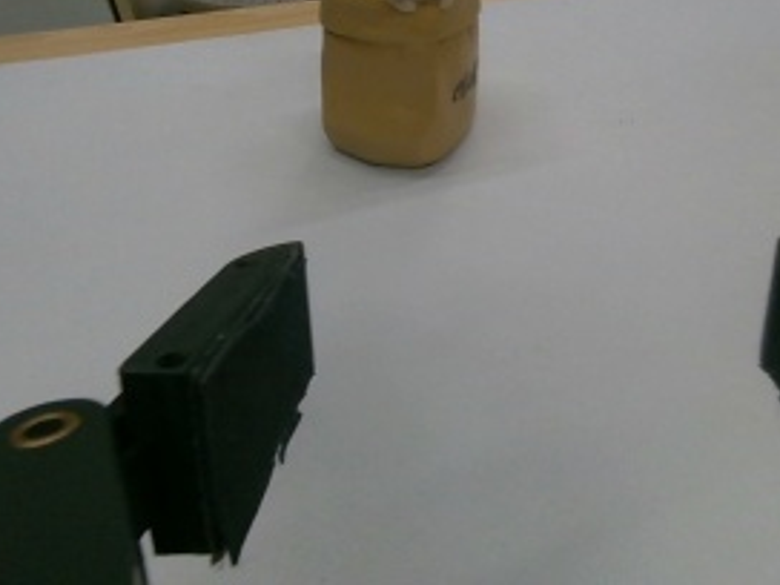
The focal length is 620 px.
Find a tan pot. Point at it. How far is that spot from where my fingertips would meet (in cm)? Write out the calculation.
Where the fingertips would meet: pixel (524, 282), depth ≈ 11.4 cm
Tan pot: pixel (400, 55), depth ≈ 25.5 cm
Ahead = object depth - fingertip depth = 25.5 - 11.4 = 14.1 cm
Right of the fingertips ≈ -3.9 cm
Down from the fingertips ≈ -8.3 cm
Distance = sqrt(ahead^2 + right^2 + down^2) = sqrt(14.1^2 + (-3.9)^2 + (-8.3)^2) = 16.8 cm
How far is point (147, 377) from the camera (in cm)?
6.4
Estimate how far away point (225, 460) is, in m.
0.069
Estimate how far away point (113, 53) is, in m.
0.368
